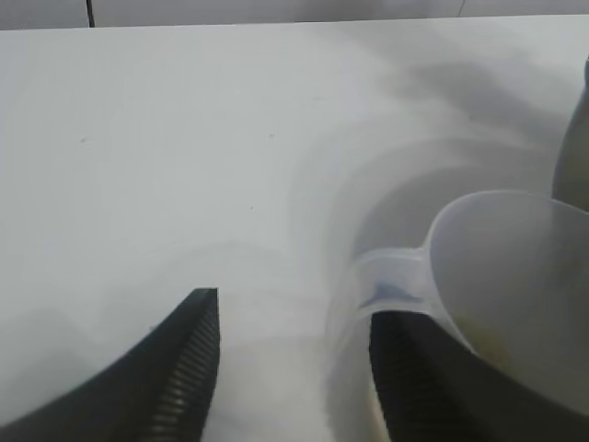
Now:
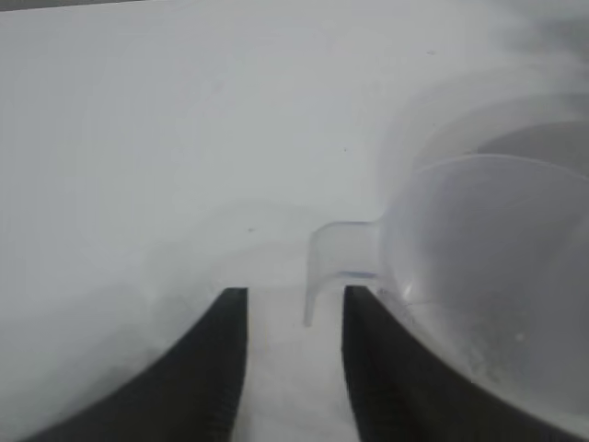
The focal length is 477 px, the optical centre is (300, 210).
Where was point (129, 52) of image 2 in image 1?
out of view
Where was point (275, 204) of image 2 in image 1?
[192, 283]
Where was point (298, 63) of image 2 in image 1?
[187, 109]
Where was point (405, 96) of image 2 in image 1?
[308, 146]
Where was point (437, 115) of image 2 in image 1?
[343, 166]
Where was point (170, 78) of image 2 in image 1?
[28, 127]
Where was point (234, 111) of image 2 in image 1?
[120, 168]
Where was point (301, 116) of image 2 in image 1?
[203, 171]
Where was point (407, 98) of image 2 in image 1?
[311, 149]
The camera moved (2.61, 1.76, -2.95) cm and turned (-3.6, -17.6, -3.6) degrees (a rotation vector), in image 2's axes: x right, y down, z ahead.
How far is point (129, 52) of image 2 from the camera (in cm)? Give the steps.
Same point in image 1: out of view, so can't triangulate
Depth by eye ≈ 31.5 cm
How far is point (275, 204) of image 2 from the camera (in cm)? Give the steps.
Same point in image 1: (192, 283)
Lens distortion: small
With the camera's turn undone = (192, 283) rotated by (3.6, 17.6, 3.6) degrees = (337, 249)
Disparity in x = 337 - 275 = 62 px
Pixels from centre = 337 - 300 = 37 px
Depth = (focal length × move right - pixels from centre × move ahead) / disparity = (477 × 2.61 - 37 × (-2.95)) / 62 = (1244.97 - (-109.15)) / 62 = 1354.12 / 62 = 21.8 cm
